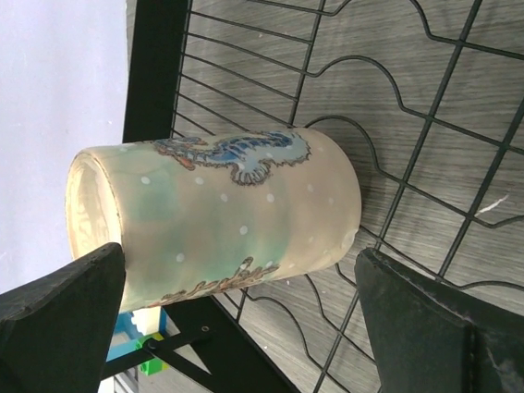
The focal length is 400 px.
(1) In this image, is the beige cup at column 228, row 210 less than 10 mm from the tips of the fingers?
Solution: No.
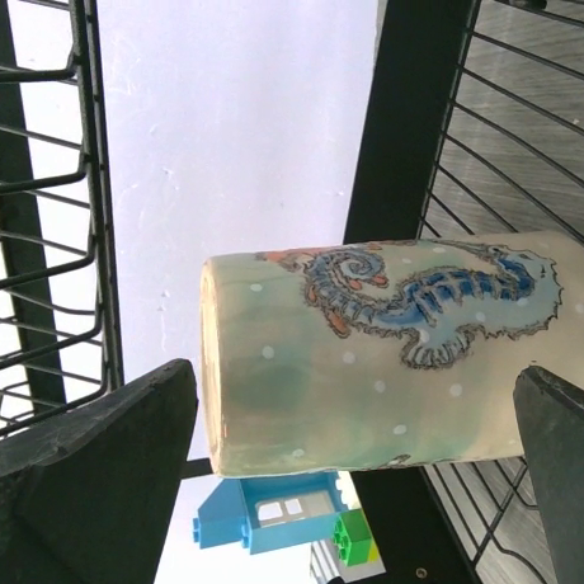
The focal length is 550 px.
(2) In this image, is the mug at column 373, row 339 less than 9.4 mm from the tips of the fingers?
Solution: No.
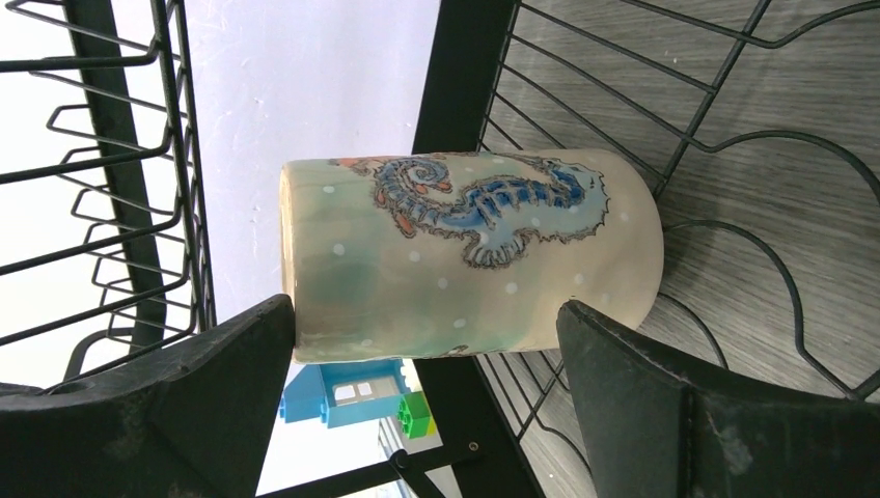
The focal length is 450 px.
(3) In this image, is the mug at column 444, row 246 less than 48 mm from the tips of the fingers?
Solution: Yes.
